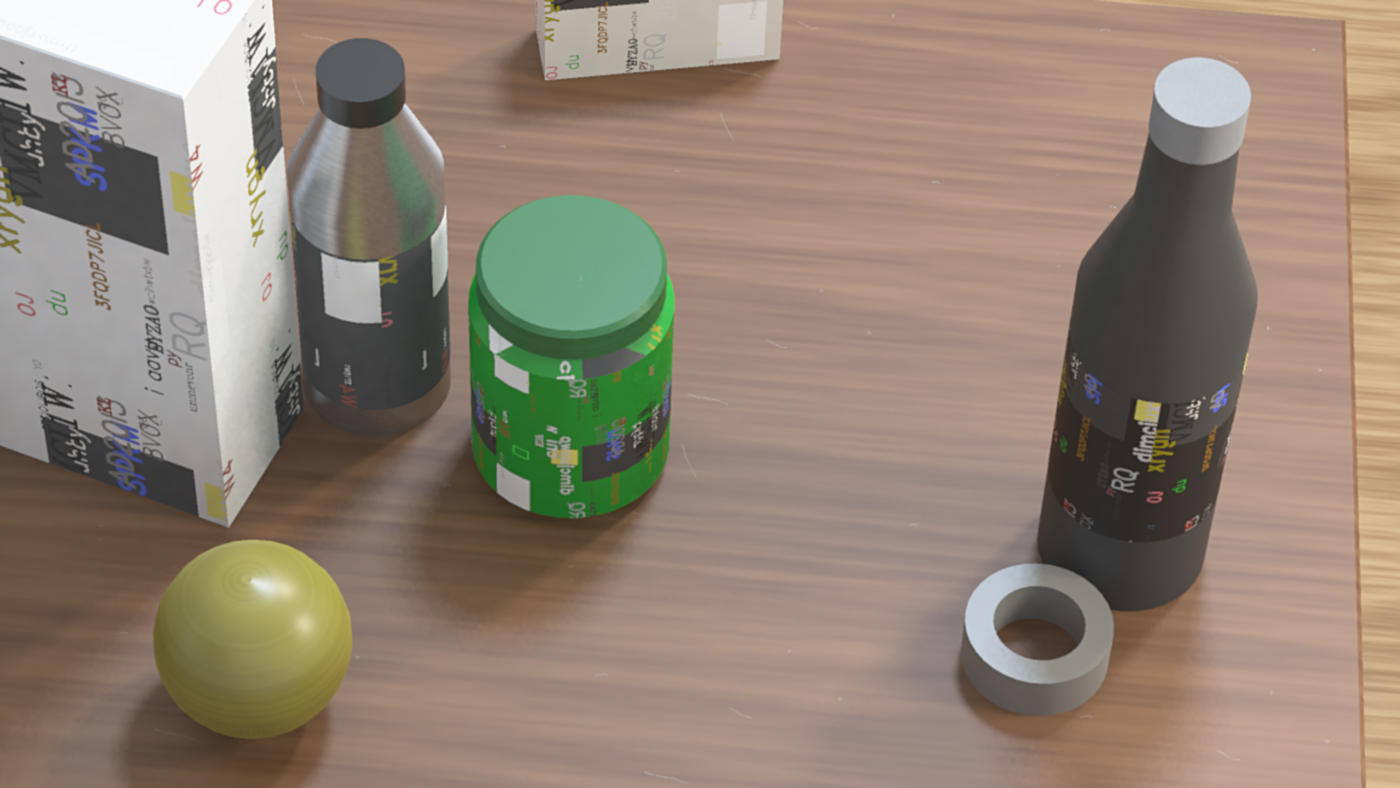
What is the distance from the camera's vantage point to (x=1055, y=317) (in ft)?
4.817

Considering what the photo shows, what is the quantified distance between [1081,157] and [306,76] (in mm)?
304

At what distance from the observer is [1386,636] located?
94.60 inches

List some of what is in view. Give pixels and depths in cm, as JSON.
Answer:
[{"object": "ball", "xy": [252, 639], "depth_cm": 128.9}, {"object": "bottle", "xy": [369, 248], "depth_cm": 134.4}]

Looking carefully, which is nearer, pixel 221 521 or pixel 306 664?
pixel 306 664

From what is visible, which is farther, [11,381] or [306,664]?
[11,381]

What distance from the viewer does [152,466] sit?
4.542 ft

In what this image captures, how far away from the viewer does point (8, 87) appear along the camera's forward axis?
1.257m

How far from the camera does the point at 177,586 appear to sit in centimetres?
130.7

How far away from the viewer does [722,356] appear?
57.15 inches

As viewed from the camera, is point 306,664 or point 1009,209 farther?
point 1009,209

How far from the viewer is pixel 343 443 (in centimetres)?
142.0

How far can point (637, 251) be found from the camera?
1.346 m

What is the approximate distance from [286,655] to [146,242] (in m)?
0.143

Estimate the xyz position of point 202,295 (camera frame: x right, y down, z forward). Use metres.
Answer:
(-0.164, -0.033, 1.298)

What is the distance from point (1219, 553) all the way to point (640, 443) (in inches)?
8.30

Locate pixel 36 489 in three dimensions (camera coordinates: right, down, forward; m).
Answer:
(-0.237, 0.034, 1.403)

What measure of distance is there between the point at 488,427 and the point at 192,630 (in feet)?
0.465
